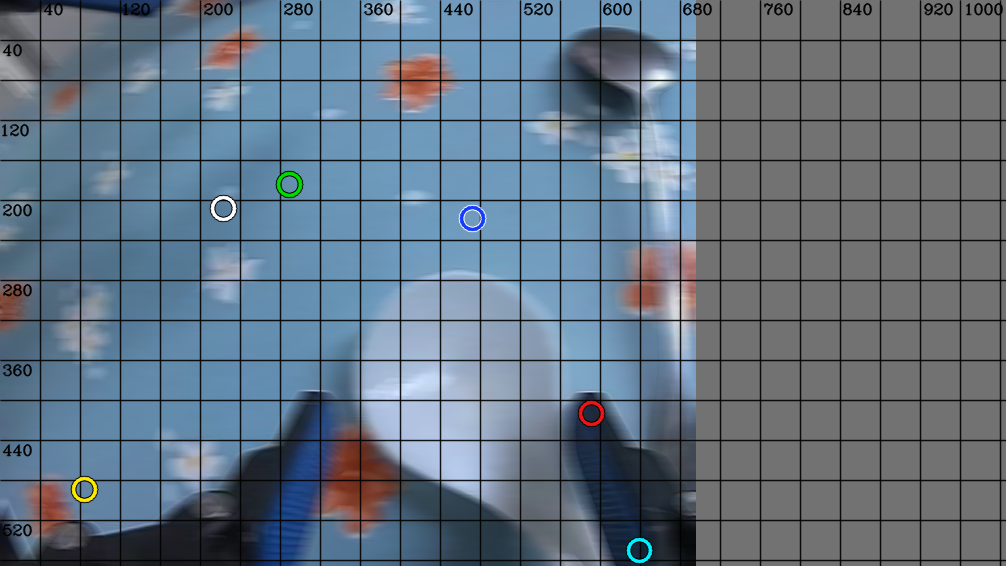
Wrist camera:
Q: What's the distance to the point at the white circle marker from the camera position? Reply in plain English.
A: That's 7.3 inches.
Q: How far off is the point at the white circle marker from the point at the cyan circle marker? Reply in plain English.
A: Best guess: 6.6 inches.
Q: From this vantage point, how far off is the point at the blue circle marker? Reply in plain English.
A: It's 6.1 inches away.
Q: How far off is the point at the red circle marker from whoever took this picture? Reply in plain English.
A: 3.9 inches from the camera.
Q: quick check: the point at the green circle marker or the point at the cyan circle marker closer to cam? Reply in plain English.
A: That would be the point at the cyan circle marker.
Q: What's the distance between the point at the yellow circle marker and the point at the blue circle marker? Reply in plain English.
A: roughly 6.6 inches
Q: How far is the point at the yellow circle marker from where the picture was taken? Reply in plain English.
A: The point at the yellow circle marker sits about 6.3 inches away.
